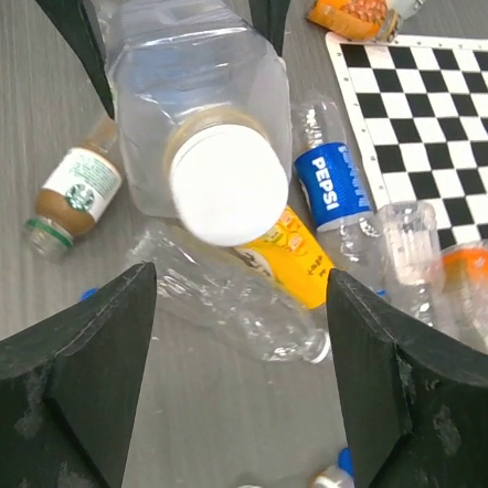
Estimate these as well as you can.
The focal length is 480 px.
If the white cap at (x=226, y=170) and the bottle at (x=84, y=181) were packed into a tray keeping their left-to-right order from the photo, which end would the bottle at (x=84, y=181) go in, right or left?
=> Left
Would the bottle at (x=84, y=181) appear on the right or left if this photo were shown mirrored?
=> Right
Towing the bottle at (x=84, y=181) and the white cap at (x=226, y=170) away from the lens together, is the white cap at (x=226, y=170) the trailing one?
=> Yes
